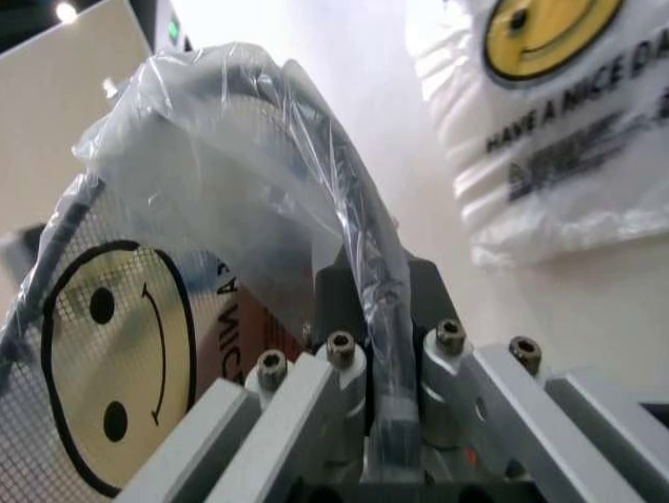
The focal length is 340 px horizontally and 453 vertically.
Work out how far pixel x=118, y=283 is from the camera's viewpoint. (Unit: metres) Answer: ~0.194 metres
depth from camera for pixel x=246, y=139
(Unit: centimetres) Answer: ~13.9 centimetres
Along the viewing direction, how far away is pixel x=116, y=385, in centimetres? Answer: ~19.5 centimetres
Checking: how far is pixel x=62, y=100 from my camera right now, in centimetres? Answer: ~170.7 centimetres
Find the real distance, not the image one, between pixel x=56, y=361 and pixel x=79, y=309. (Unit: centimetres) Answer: ~2.2 centimetres
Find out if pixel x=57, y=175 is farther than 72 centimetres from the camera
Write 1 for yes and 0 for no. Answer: 1
